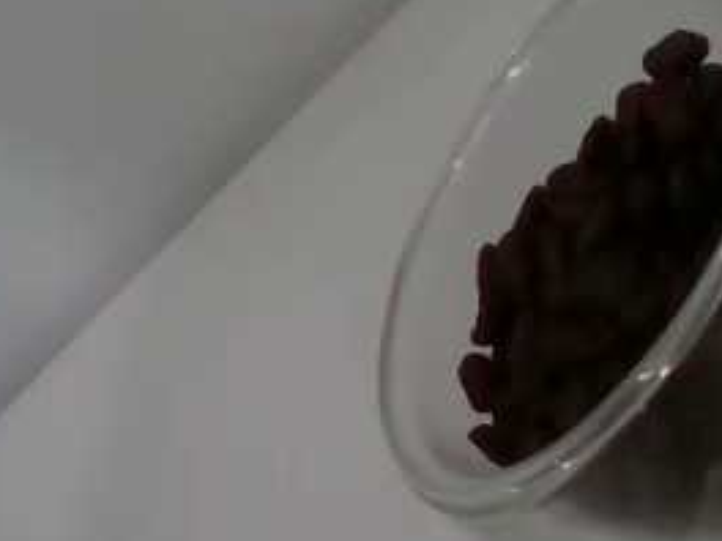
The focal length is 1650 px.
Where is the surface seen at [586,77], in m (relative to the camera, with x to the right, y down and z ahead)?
(0.031, -0.027, 0.230)

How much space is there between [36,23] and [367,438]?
23.9 centimetres

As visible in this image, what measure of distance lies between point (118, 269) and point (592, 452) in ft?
1.75

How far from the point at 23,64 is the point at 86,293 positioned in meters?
0.14

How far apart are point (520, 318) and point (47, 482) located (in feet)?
1.60

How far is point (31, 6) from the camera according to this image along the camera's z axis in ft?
1.92

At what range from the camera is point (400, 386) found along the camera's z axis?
22.1 cm

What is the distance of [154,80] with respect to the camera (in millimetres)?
613

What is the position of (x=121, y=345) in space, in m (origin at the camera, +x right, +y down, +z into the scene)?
(-0.097, 0.031, 0.674)

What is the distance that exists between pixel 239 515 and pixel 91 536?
131mm

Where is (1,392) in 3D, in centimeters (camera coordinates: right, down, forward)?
(-16.8, 5.7, 77.7)

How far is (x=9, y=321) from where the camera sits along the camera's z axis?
733 mm

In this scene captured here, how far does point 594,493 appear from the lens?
19.1 cm

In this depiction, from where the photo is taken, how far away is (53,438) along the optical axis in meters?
0.70

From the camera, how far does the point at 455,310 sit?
22.9 centimetres

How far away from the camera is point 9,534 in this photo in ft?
2.28

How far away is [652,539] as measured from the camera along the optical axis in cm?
20.6
